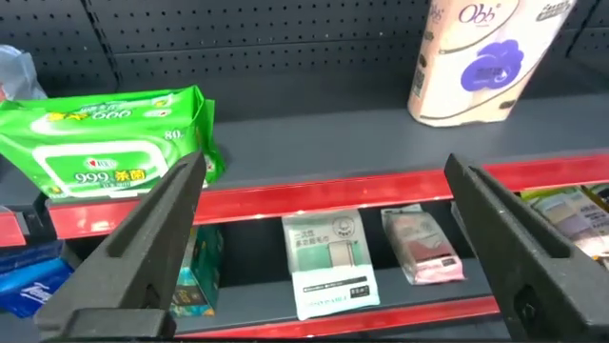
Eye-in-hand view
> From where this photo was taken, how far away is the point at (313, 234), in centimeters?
71.7
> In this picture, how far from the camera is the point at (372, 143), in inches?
16.8
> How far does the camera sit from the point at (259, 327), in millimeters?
666
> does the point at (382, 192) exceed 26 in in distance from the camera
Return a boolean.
false
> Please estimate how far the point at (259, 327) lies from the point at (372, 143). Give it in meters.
0.477
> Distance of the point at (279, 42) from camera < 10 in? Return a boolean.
false
